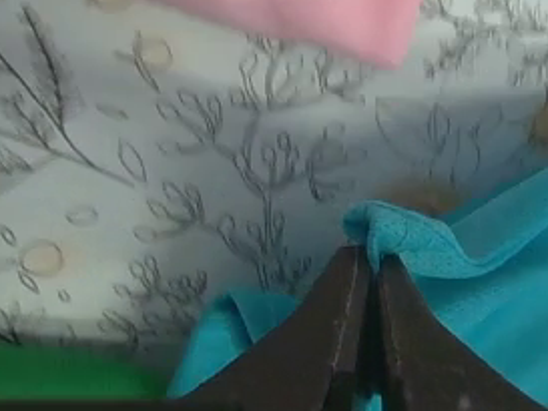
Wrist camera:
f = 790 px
<question>Which is more close to camera, point <518, 37> or point <280, 349>? Tell me briefly.</question>
<answer>point <280, 349></answer>
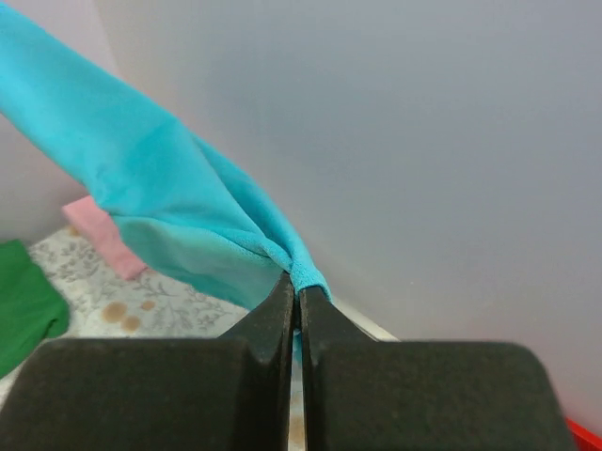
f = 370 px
<question>Which is more close to camera, point <157, 61> or point <530, 14>? Tell me briefly.</question>
<answer>point <530, 14></answer>
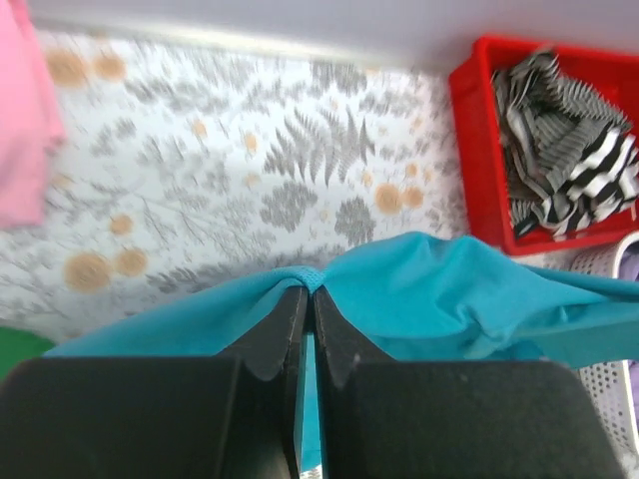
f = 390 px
<question>Which is more close to camera, point <633, 310> or point <533, 87>? Tell me briefly.</question>
<answer>point <633, 310></answer>
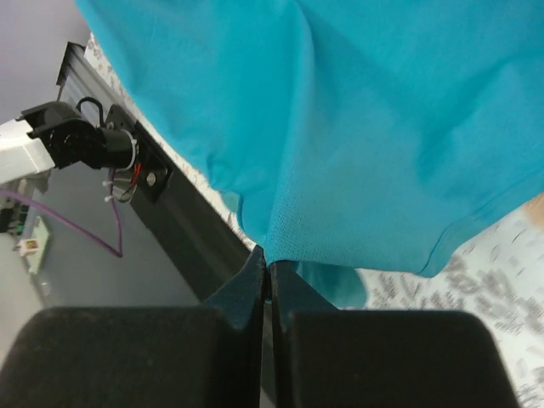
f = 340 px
<question>Which is more close to camera, point <467, 113> or point <192, 190>? Tell me briefly.</question>
<answer>point <467, 113></answer>
